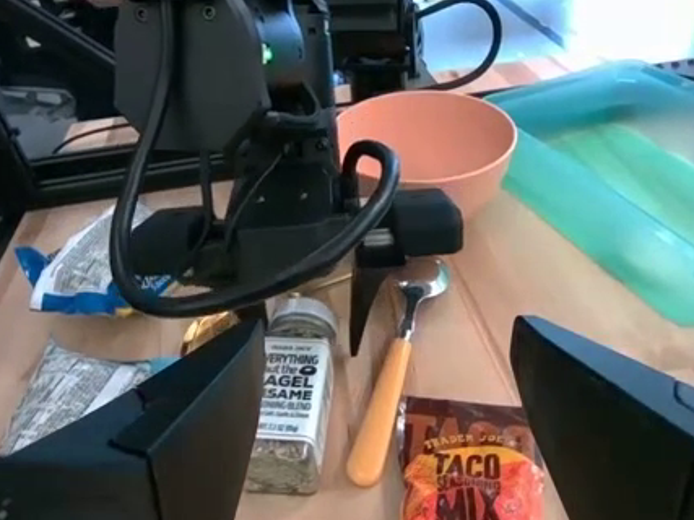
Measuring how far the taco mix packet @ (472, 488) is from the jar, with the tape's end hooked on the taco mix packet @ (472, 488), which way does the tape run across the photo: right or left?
Left.
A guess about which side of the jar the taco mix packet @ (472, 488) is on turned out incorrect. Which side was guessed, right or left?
Left.
